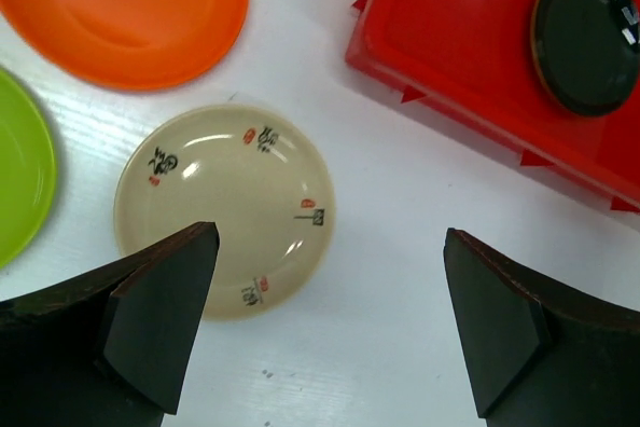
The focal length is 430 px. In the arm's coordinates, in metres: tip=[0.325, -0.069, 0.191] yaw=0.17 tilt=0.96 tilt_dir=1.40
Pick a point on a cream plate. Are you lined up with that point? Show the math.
Cream plate: pixel (235, 167)
Going straight down, the gripper lands at: (236, 210)
Offset right in the picture ~ -0.001 m
Offset up in the picture ~ 0.031 m
Picture right, in the arm's axes = (cos(yaw), sin(yaw)) = (cos(0.17), sin(0.17)) = (0.986, 0.169)
Picture up, in the arm's axes = (-sin(yaw), cos(yaw)) = (-0.169, 0.986)
Move = offset right * picture right + offset up * picture up = -0.001 * (0.986, 0.169) + 0.031 * (-0.169, 0.986) = (-0.006, 0.030) m
Goal = tip + move = (0.325, -0.069) + (-0.006, 0.030) = (0.319, -0.039) m
Length of the move = sqrt((-0.006)**2 + 0.030**2) = 0.031 m
Lined up (within 0.02 m)? 0.031 >= 0.02, so no
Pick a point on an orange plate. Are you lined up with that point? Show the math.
Orange plate: pixel (135, 7)
Going straight down, the gripper lands at: (236, 210)
Offset right in the picture ~ -0.068 m
Offset up in the picture ~ 0.132 m
Picture right, in the arm's axes = (cos(yaw), sin(yaw)) = (cos(0.17), sin(0.17)) = (0.986, 0.169)
Picture up, in the arm's axes = (-sin(yaw), cos(yaw)) = (-0.169, 0.986)
Move = offset right * picture right + offset up * picture up = -0.068 * (0.986, 0.169) + 0.132 * (-0.169, 0.986) = (-0.089, 0.119) m
Goal = tip + move = (0.325, -0.069) + (-0.089, 0.119) = (0.236, 0.050) m
Length of the move = sqrt((-0.089)**2 + 0.119**2) = 0.149 m
Lined up (within 0.02 m)? 0.149 >= 0.02, so no
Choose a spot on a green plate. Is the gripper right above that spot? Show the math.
Green plate: pixel (27, 152)
Going straight down, the gripper lands at: (236, 210)
Offset right in the picture ~ -0.125 m
Offset up in the picture ~ 0.037 m
Picture right, in the arm's axes = (cos(yaw), sin(yaw)) = (cos(0.17), sin(0.17)) = (0.986, 0.169)
Picture up, in the arm's axes = (-sin(yaw), cos(yaw)) = (-0.169, 0.986)
Move = offset right * picture right + offset up * picture up = -0.125 * (0.986, 0.169) + 0.037 * (-0.169, 0.986) = (-0.130, 0.015) m
Goal = tip + move = (0.325, -0.069) + (-0.130, 0.015) = (0.195, -0.054) m
Length of the move = sqrt((-0.130)**2 + 0.015**2) = 0.131 m
Lined up (within 0.02 m)? 0.131 >= 0.02, so no
